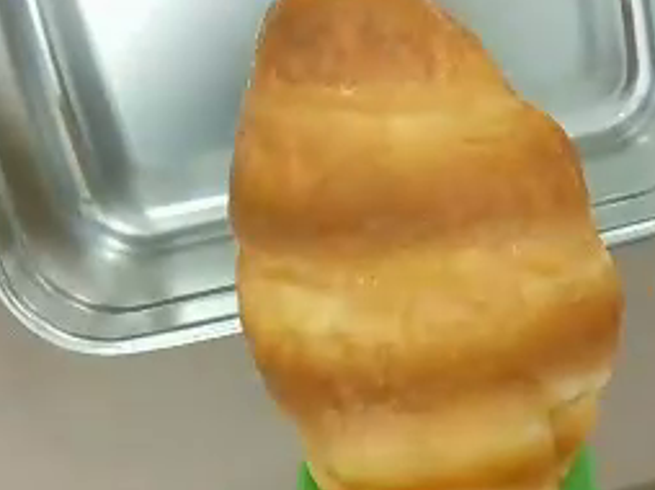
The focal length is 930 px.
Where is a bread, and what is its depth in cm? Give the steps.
Pixel: (419, 303)
Endpoints: (272, 392), (619, 292)
Span in pixels = sqrt((619 - 272)^2 + (392 - 292)^2) = 361 px
Physical span: about 4.4 cm
Depth = focal length * physical span / span in pixels = 930 * 4.4 / 361 = 11.3 cm
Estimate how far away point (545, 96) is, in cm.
25.5
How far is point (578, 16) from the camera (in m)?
0.25
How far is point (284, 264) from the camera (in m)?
0.11
